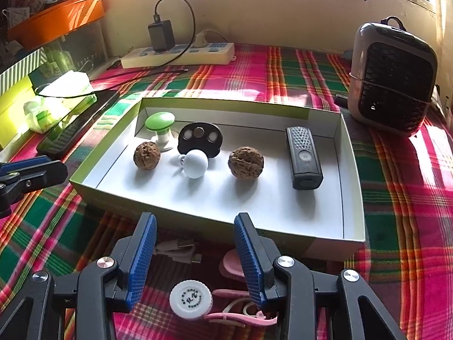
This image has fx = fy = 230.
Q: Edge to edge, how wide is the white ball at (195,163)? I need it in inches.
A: 0.9
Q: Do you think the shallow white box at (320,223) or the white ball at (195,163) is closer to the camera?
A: shallow white box
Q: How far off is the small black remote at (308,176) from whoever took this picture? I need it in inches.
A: 6.6
